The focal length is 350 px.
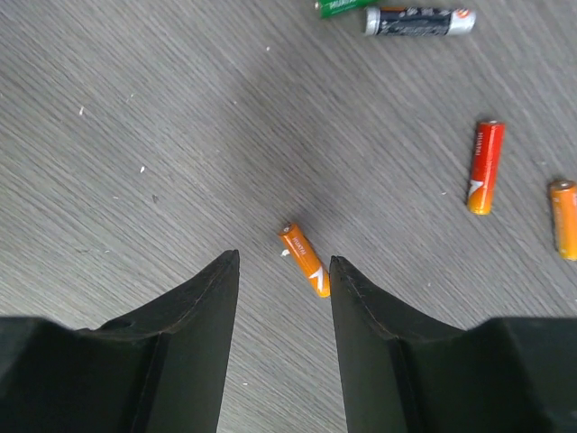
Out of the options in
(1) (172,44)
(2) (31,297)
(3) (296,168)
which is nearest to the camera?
(1) (172,44)

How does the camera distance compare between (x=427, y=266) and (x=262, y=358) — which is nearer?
(x=427, y=266)

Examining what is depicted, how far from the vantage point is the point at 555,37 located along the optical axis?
14.6 centimetres

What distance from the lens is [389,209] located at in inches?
6.89

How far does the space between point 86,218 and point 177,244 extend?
4.5 centimetres

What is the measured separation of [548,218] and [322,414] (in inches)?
7.05

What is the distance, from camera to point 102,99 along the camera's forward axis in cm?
15.0

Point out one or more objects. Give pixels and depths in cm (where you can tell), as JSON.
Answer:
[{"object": "red battery", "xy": [483, 167], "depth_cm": 15.9}, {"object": "green battery", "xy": [347, 5]}, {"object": "table", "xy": [135, 135], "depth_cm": 15.7}]

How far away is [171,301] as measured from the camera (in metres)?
0.088

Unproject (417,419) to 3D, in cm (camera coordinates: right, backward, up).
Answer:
(2.1, -5.7, -3.3)

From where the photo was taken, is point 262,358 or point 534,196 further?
point 262,358

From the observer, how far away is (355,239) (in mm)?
181

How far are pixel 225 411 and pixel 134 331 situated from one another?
19.6 centimetres

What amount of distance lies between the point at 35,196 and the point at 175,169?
0.069 meters

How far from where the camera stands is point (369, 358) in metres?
0.074

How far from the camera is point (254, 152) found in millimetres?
162

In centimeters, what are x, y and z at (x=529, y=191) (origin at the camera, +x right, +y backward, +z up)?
(11.9, -17.4, 1.2)

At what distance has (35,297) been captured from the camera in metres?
0.189
